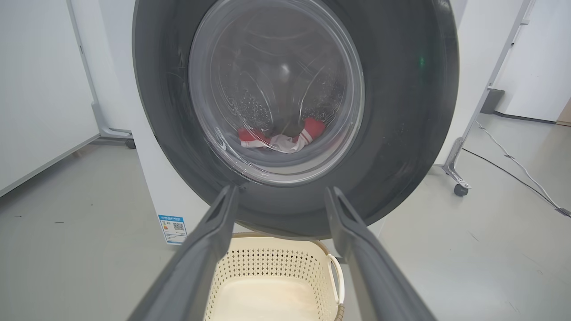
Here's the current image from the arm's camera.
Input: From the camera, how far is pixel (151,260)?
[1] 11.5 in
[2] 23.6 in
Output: 2
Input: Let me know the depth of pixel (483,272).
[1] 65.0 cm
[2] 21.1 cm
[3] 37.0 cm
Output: 1
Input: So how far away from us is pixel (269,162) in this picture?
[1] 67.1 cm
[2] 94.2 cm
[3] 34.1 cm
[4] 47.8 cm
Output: 4
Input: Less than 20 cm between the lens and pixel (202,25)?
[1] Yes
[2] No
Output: 2
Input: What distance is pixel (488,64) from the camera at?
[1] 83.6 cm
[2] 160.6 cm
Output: 1
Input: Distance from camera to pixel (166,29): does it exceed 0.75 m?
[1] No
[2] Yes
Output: 1
